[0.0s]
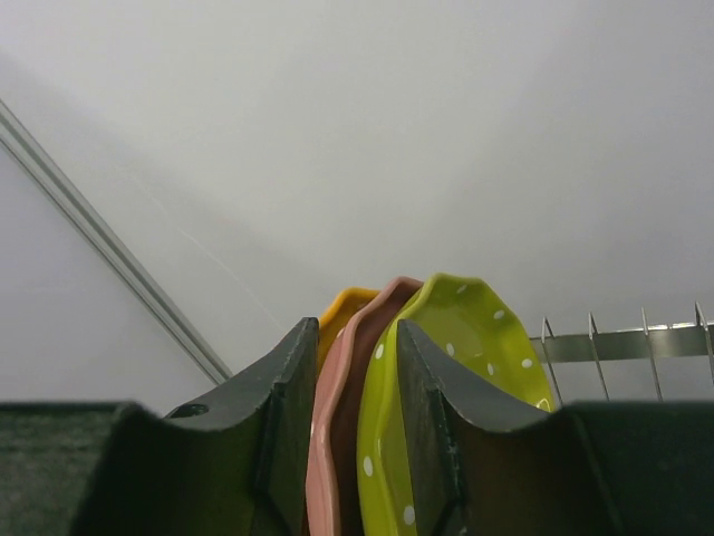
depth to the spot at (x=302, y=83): 15.9 in
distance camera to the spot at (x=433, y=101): 14.5 in
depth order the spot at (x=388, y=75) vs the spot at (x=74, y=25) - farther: the spot at (x=74, y=25)
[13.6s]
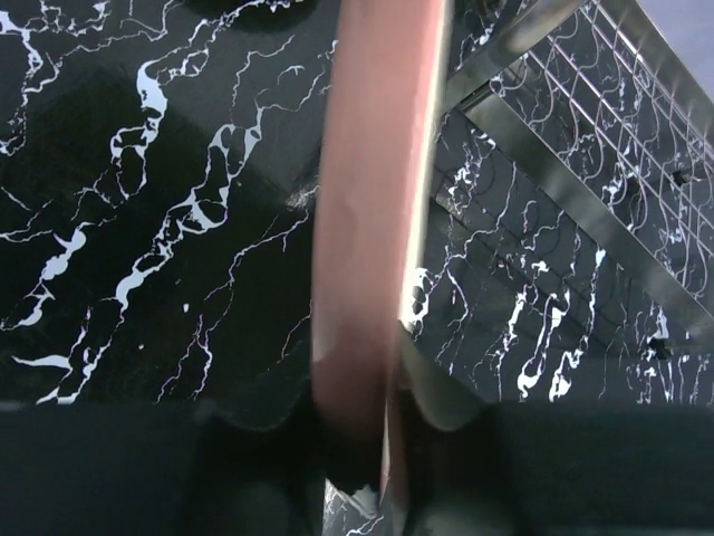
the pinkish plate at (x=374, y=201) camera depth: 3.0 in
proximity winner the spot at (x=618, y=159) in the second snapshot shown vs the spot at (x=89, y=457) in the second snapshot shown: the spot at (x=89, y=457) in the second snapshot shown
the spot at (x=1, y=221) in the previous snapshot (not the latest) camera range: 23.1 in
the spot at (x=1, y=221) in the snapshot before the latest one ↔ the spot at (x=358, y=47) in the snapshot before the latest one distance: 21.5 in
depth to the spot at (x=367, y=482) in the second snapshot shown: 3.7 in
